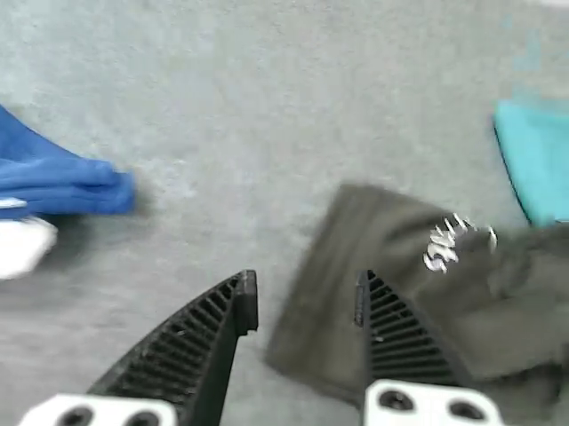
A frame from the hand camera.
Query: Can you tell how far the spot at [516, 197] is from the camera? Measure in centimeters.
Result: roughly 31.6 centimetres
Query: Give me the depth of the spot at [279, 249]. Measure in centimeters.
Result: roughly 25.5 centimetres
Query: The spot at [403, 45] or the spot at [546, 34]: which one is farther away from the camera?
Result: the spot at [546, 34]
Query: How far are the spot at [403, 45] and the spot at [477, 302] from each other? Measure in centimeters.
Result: roughly 23.3 centimetres
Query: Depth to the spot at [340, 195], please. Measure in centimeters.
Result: roughly 28.2 centimetres
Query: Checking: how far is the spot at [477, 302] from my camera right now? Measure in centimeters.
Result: roughly 27.1 centimetres
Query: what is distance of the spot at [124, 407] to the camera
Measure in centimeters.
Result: roughly 7.1 centimetres
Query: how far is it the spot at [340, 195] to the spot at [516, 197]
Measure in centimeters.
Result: roughly 14.7 centimetres
